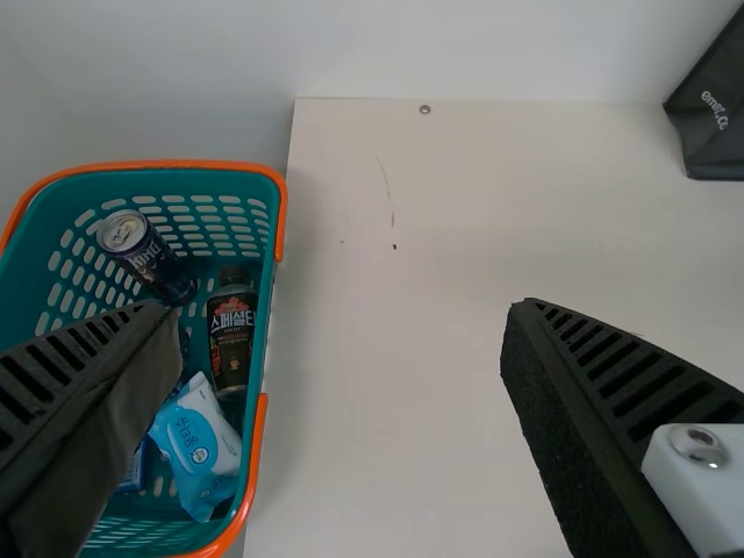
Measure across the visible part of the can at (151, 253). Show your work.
Physical size ~ 5.0 cm
Edge pixels: (134, 274), (164, 240)
Size in the image = sqrt((164 - 134)**2 + (274 - 240)**2) = 45 px
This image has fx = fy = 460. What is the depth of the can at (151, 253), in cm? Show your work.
Depth = focal length * physical size / size in the image = 460 * 5.0 / 45 = 51.1 cm
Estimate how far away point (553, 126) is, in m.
0.57
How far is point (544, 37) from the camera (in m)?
0.51
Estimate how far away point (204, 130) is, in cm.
64.3
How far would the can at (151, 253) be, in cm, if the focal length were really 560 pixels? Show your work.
Depth = focal length * physical size / size in the image = 560 * 5.0 / 45 = 62.2 cm
